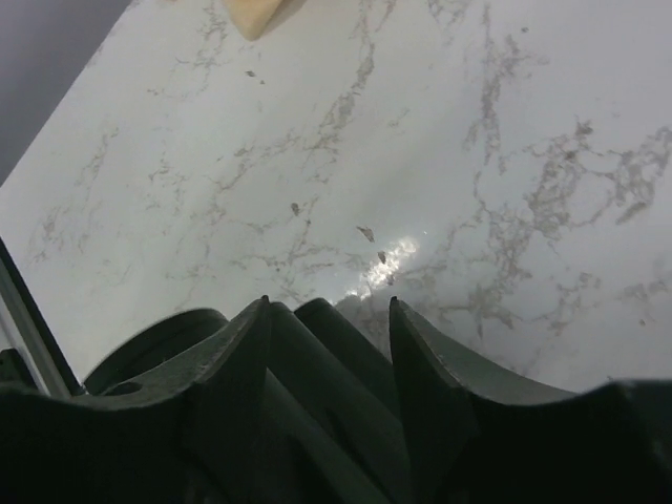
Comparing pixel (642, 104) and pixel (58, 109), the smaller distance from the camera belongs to pixel (642, 104).
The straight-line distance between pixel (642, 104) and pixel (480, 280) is 140 mm.
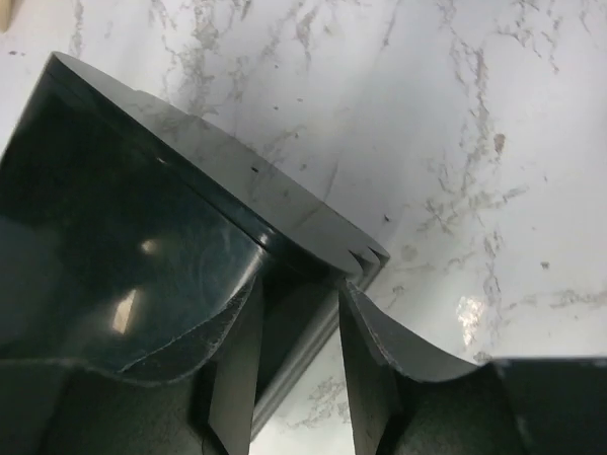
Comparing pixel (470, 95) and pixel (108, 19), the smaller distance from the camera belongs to pixel (470, 95).
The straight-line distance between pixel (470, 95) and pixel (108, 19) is 369 mm.
